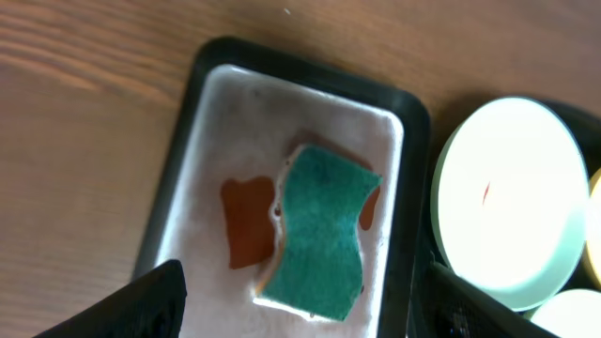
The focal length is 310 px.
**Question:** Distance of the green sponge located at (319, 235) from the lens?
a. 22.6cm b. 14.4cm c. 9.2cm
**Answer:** a

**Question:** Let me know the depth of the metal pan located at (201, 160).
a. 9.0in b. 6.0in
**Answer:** a

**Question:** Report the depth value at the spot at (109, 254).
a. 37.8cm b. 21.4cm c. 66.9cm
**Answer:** b

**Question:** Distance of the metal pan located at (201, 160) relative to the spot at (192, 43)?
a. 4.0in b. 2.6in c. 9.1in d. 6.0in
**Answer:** a

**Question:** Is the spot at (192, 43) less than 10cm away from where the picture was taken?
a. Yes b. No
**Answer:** b

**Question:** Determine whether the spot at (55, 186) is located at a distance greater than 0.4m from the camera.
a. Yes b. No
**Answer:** b

